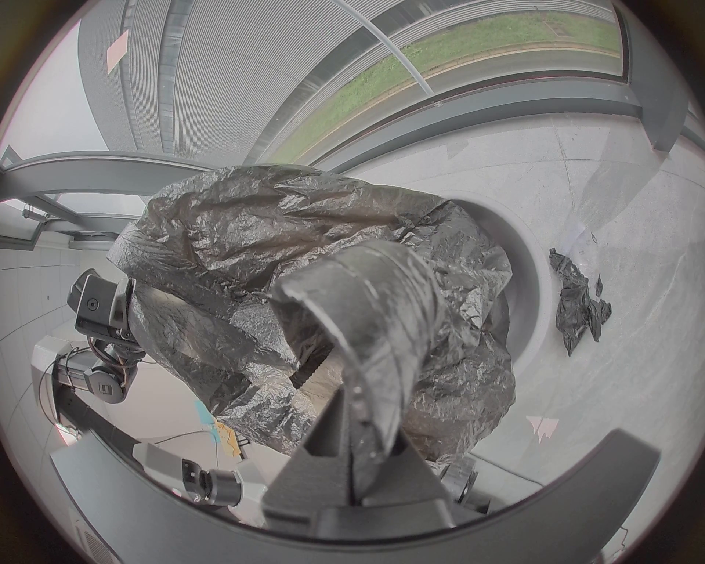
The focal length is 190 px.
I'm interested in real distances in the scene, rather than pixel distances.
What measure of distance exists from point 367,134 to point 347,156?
0.323 feet

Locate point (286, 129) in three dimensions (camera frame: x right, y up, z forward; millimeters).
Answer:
(-213, 499, 492)

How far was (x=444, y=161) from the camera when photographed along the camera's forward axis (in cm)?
38.4

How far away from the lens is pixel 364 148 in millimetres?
511

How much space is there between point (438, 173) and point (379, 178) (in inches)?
7.43

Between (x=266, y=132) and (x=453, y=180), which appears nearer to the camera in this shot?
(x=453, y=180)

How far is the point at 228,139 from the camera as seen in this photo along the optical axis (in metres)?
0.501

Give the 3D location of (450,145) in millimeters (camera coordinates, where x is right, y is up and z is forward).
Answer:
(238, 334, 368)

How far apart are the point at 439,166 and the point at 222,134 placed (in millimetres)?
705

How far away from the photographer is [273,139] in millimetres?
540

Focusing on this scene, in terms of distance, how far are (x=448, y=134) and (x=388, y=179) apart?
0.205 m

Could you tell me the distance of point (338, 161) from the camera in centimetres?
60.1

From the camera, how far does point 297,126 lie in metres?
0.482

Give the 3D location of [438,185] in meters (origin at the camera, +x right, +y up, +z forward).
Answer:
(0.205, 0.235, 0.401)

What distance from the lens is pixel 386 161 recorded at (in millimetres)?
506

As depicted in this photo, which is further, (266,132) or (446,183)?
(266,132)

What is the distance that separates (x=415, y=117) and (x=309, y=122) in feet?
1.028

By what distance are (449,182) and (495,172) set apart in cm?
10.7

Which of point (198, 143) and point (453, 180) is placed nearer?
point (453, 180)

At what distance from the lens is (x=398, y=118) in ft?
1.378

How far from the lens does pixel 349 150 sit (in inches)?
21.95
